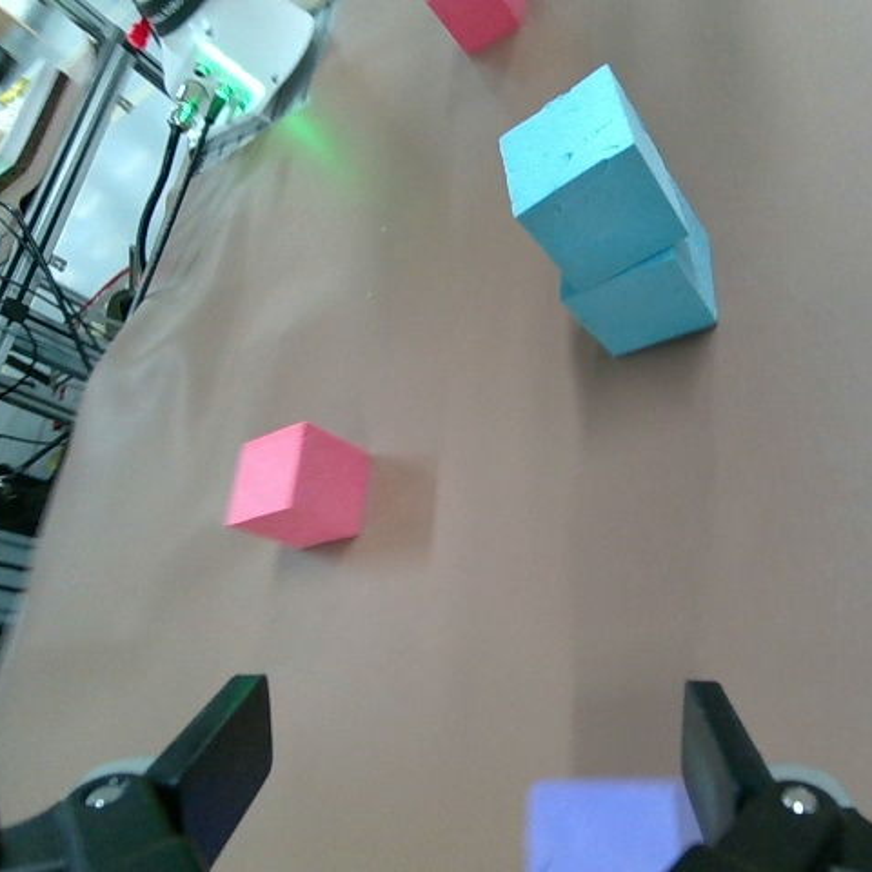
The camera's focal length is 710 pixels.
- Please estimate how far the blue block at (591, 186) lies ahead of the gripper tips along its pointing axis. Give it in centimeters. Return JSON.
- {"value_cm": 14.9}
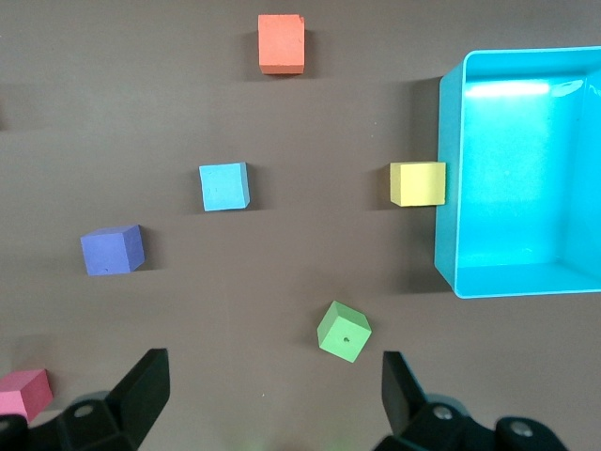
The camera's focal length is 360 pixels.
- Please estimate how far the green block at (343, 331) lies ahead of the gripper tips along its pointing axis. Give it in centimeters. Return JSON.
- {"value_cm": 37.4}
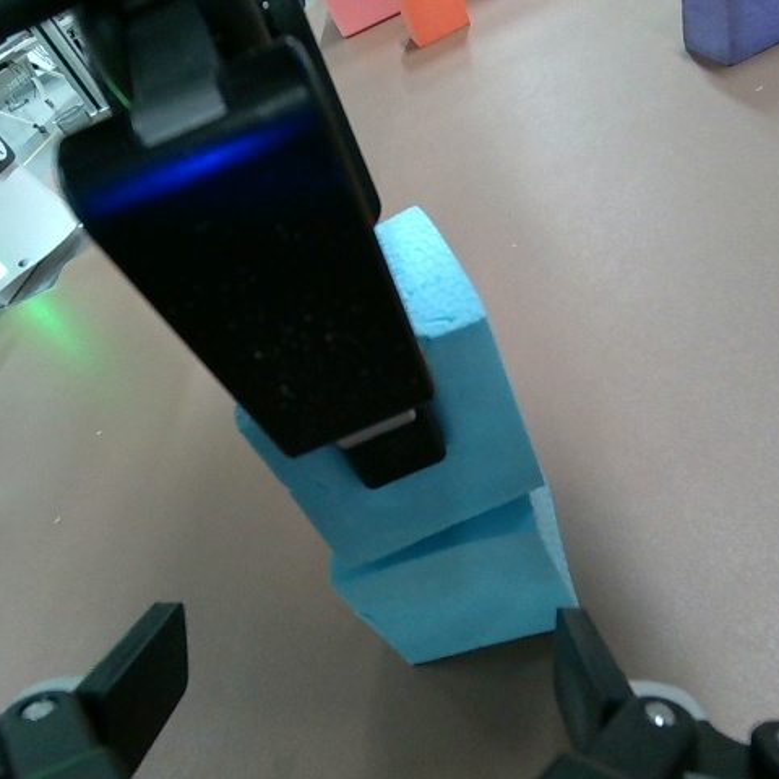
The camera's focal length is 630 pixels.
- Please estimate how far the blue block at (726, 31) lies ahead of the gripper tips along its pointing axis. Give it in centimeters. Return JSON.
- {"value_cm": 25.5}
